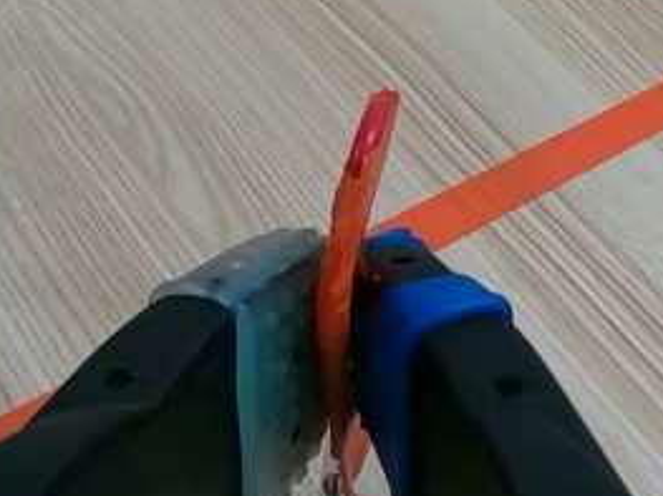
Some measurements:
Operator: Please identify which of the point at (364, 293) and the point at (621, 147) is nearest the camera.
Robot: The point at (364, 293), it seems.
Operator: Could you check which is nearer to the camera, the point at (409, 268) or the point at (144, 6)?
Robot: Looks like the point at (409, 268).
Operator: In this picture, how far from the camera is the point at (631, 451)?
Robot: Estimated at 11.9 inches.
Operator: Please report the distance between the lens and the point at (576, 235).
Robot: 13.8 inches, roughly.
